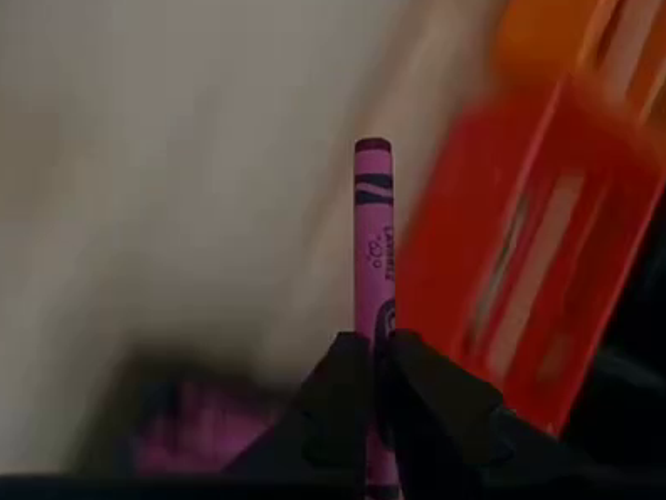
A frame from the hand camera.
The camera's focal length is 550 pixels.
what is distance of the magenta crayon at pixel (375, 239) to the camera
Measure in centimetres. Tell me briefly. The magenta crayon at pixel (375, 239) sits about 10.2 cm away.
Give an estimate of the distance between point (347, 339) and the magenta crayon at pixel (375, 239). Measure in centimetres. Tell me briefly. roughly 1.9 cm
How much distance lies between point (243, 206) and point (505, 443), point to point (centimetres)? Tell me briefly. approx 16.4 cm
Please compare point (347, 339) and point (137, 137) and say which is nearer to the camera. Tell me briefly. point (347, 339)
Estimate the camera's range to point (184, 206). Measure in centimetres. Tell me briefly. I'd say 19.8 cm.
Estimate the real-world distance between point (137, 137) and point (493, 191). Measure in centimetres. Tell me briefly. 13.6 cm or so.
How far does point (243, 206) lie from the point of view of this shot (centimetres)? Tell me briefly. 21.1 cm or so.
